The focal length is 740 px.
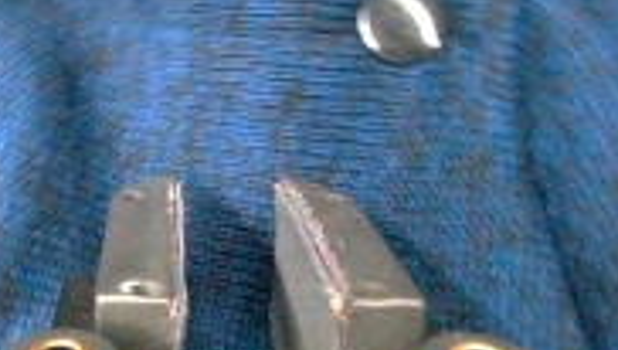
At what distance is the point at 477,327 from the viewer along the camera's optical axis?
0.102 m

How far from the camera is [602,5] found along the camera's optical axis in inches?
5.09

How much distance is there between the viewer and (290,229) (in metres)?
0.095

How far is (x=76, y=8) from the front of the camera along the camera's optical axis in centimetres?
12.3

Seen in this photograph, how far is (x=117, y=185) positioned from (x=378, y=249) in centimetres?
4.5

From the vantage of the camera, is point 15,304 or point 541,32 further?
point 541,32

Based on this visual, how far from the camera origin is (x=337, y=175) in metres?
0.111

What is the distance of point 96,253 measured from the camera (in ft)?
0.348

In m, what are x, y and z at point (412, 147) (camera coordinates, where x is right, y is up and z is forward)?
(0.014, 0.004, 0.114)

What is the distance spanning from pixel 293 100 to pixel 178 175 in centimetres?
2.1

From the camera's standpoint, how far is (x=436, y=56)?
11.8 cm

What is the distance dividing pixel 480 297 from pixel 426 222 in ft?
0.040

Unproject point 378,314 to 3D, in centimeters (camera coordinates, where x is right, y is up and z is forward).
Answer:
(0.7, -1.4, 7.7)

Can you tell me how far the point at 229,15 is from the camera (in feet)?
0.390

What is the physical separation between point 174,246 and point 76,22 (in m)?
0.057

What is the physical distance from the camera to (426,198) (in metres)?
0.111

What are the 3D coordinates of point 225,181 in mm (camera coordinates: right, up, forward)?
(-13, -1, 111)

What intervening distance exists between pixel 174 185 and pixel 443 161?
40 mm

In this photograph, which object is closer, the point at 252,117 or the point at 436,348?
the point at 436,348

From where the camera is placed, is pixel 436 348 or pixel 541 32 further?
pixel 541 32
